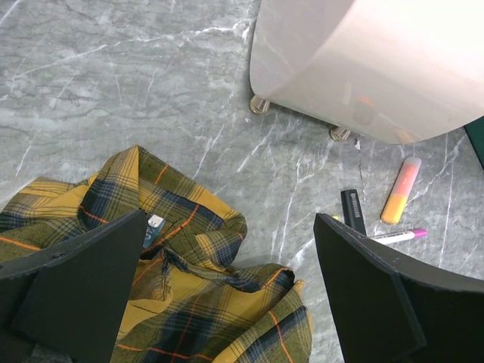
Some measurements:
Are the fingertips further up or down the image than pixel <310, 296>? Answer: Up.
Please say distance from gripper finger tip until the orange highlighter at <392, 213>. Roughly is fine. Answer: About 35 cm.
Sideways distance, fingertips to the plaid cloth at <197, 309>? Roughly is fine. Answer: Left: 4 cm.
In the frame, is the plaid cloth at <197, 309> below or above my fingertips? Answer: Below.
